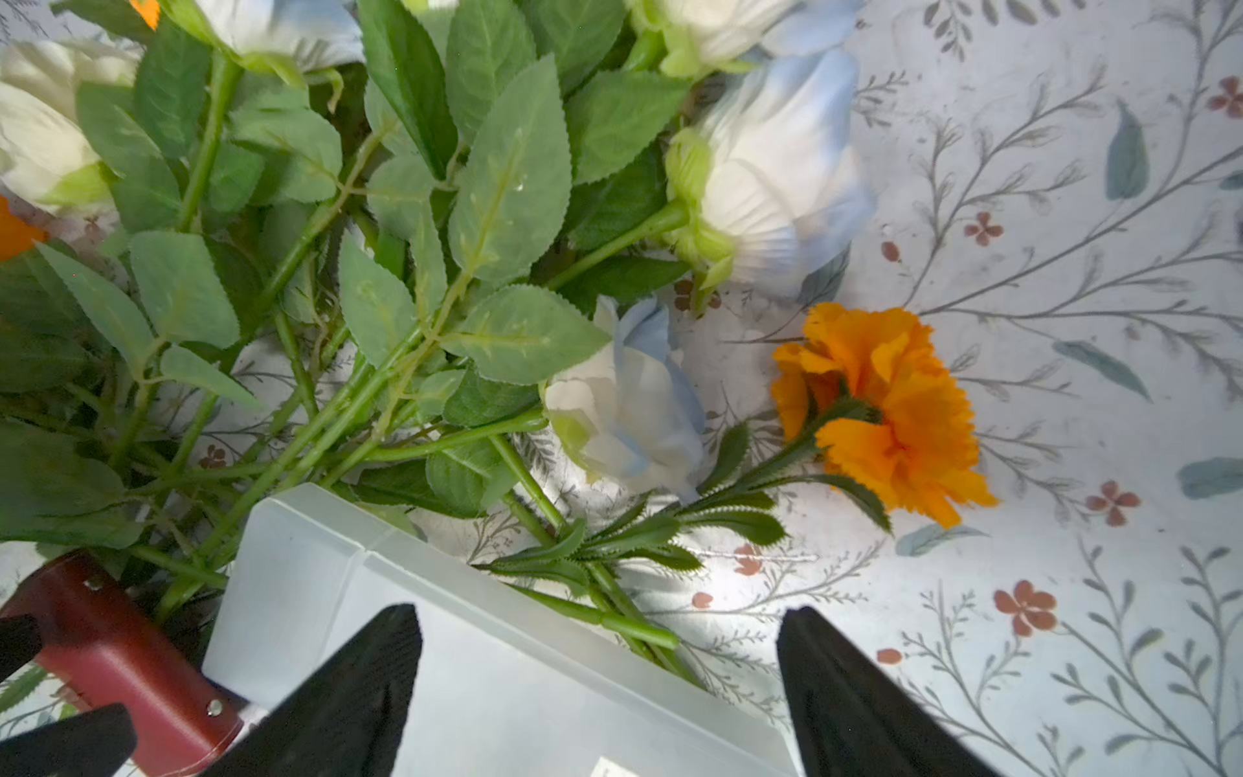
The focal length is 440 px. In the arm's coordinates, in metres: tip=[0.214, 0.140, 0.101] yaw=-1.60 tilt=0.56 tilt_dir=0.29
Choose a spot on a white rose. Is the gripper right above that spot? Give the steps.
White rose: at (623, 406)
Spot straight below the gripper: (639, 539)
Gap right in the image ≈ -0.002 m
Gap up in the image ≈ 0.046 m
Image right, in the arm's axes = (cos(yaw), sin(yaw)) = (cos(-1.60), sin(-1.60)) = (-0.029, -1.000)
Image up, in the arm's axes = (-sin(yaw), cos(yaw)) = (1.000, -0.029)
Move = gap right × image right + gap up × image up = -0.002 × (-0.029, -1.000) + 0.046 × (1.000, -0.029) = (0.046, 0.001) m
Goal = tip + move = (0.214, 0.140) + (0.046, 0.001) = (0.260, 0.141) m
Distance to move = √(0.046² + 0.001²) = 0.046 m
Lined up (within 0.02 m)? 0.046 ≥ 0.02, so no
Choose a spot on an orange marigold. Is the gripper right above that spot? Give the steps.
Orange marigold: at (913, 457)
Spot straight below the gripper: (639, 539)
Gap right in the image ≈ 0.086 m
Gap up in the image ≈ 0.033 m
Image right, in the arm's axes = (cos(yaw), sin(yaw)) = (cos(-1.60), sin(-1.60)) = (-0.029, -1.000)
Image up, in the arm's axes = (-sin(yaw), cos(yaw)) = (1.000, -0.029)
Move = gap right × image right + gap up × image up = 0.086 × (-0.029, -1.000) + 0.033 × (1.000, -0.029) = (0.031, -0.087) m
Goal = tip + move = (0.214, 0.140) + (0.031, -0.087) = (0.245, 0.053) m
Distance to move = √(0.031² + (-0.087)²) = 0.092 m
Lined up (within 0.02 m)? 0.092 ≥ 0.02, so no
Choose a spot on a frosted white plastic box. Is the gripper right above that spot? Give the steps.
Frosted white plastic box: at (533, 697)
Spot straight below the gripper: (639, 539)
Gap right in the image ≈ -0.035 m
Gap up in the image ≈ -0.047 m
Image right, in the arm's axes = (cos(yaw), sin(yaw)) = (cos(-1.60), sin(-1.60)) = (-0.029, -1.000)
Image up, in the arm's axes = (-sin(yaw), cos(yaw)) = (1.000, -0.029)
Move = gap right × image right + gap up × image up = -0.035 × (-0.029, -1.000) + (-0.047) × (1.000, -0.029) = (-0.046, 0.036) m
Goal = tip + move = (0.214, 0.140) + (-0.046, 0.036) = (0.168, 0.176) m
Distance to move = √((-0.046)² + 0.036²) = 0.058 m
Lined up (within 0.02 m)? 0.058 ≥ 0.02, so no
